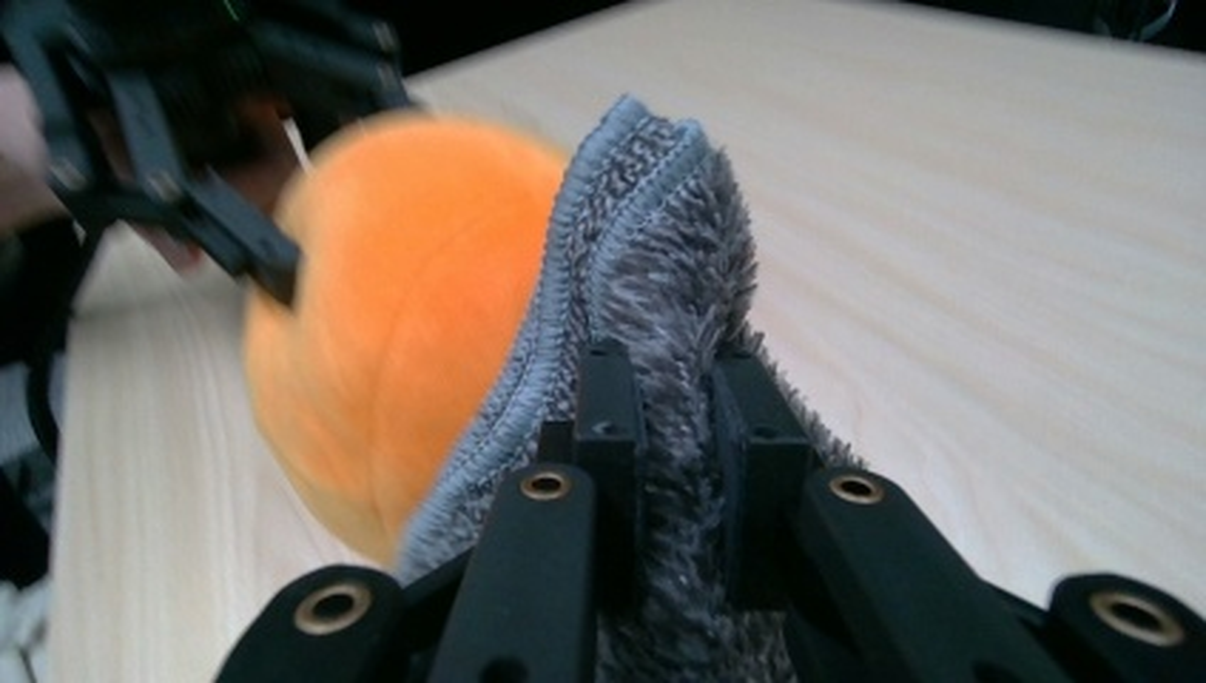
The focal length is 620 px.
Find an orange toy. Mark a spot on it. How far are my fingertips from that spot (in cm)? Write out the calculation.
Where the fingertips would meet: pixel (650, 388), depth: about 11.2 cm
Orange toy: pixel (413, 214), depth: about 14.9 cm
Ahead = object depth - fingertip depth = 14.9 - 11.2 = 3.7 cm
Right of the fingertips: about -5.4 cm
Down from the fingertips: about -3.9 cm
Straight-line distance = sqrt(ahead^2 + right^2 + down^2) = sqrt(3.7^2 + (-5.4)^2 + (-3.9)^2) = 7.6 cm
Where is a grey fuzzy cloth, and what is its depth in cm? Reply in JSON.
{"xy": [647, 277], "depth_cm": 9.5}
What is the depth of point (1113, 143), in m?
0.304
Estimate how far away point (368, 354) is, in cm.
14.1
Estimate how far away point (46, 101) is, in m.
0.167
